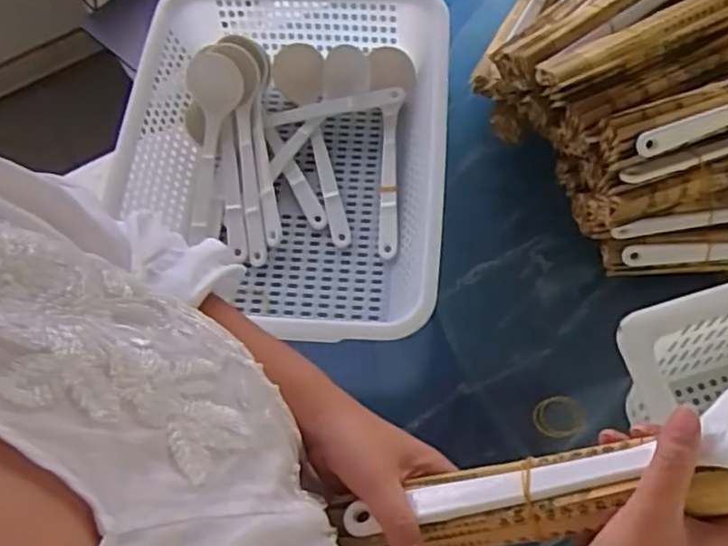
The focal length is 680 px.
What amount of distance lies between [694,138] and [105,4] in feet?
4.345

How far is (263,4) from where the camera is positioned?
2.784 ft

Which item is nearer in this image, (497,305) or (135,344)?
(135,344)

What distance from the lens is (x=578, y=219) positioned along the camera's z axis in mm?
765

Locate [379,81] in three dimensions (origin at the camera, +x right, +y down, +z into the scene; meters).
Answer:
(0.021, -0.254, 0.900)

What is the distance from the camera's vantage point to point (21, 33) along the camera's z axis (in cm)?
198.9

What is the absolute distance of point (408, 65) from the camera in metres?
0.873

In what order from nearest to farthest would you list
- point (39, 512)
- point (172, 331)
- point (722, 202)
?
1. point (39, 512)
2. point (172, 331)
3. point (722, 202)

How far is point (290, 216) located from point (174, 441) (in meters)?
0.555

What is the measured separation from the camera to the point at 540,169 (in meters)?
0.825

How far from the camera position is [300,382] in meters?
0.444

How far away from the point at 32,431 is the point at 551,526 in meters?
0.261

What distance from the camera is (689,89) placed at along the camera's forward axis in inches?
26.07

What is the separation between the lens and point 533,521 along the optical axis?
367mm

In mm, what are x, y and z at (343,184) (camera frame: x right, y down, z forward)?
(-25, -110, 844)

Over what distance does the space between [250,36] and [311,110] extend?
0.128 m

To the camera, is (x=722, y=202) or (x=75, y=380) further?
(x=722, y=202)

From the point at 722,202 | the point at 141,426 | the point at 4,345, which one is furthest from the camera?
the point at 722,202

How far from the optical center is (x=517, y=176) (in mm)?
837

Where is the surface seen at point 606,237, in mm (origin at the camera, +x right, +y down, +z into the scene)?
(254, -37, 710)

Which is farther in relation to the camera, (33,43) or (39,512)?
(33,43)

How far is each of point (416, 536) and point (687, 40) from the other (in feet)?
1.838

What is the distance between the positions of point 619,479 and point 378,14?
653 millimetres
